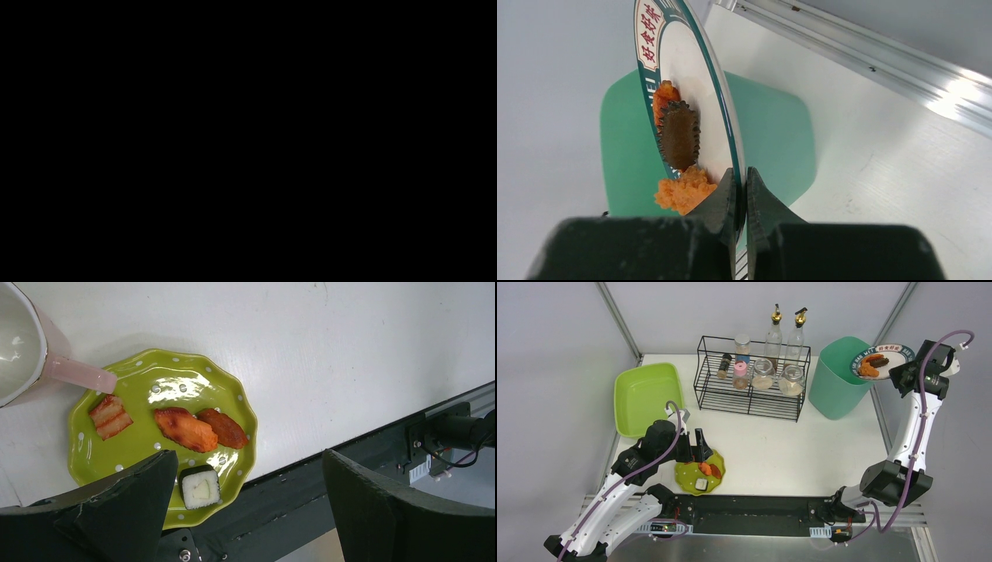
The hand is nearer to either the sushi roll @ [199, 487] or the pink mug @ [23, 352], and that one is the sushi roll.
Horizontally, the green dotted plate @ [146, 399] is offset from the gripper to the left.
From the fingertips, the distance to the striped slice @ [110, 416] comes to 17 centimeters.
